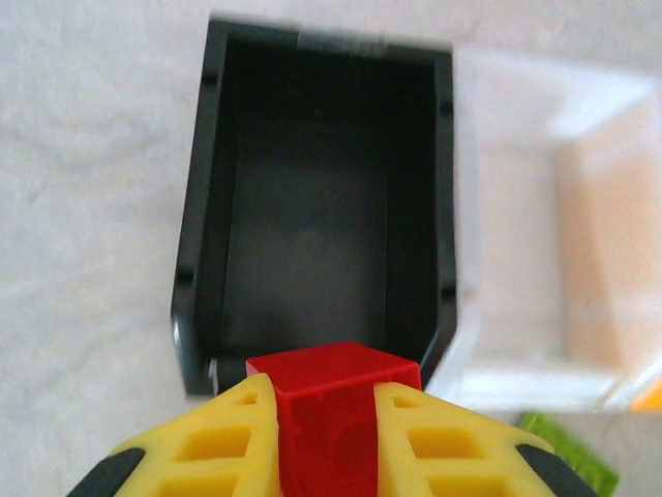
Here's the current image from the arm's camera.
**Question:** Compute the depth difference, the black bin at (202, 207) minus the red lego at (331, 378).
1. 4 cm
2. 9 cm
**Answer:** 2.

**Question:** Would you say the point at (413, 82) sits under 10 cm away from the camera?
1. No
2. Yes
**Answer:** 1.

**Question:** Which of the point at (434, 338) or the point at (564, 412) is the shorter distance from the camera?
1. the point at (434, 338)
2. the point at (564, 412)
**Answer:** 1.

**Question:** Compare the depth of the point at (38, 276) and the point at (375, 354). Which is farther?
1. the point at (375, 354)
2. the point at (38, 276)
**Answer:** 2.

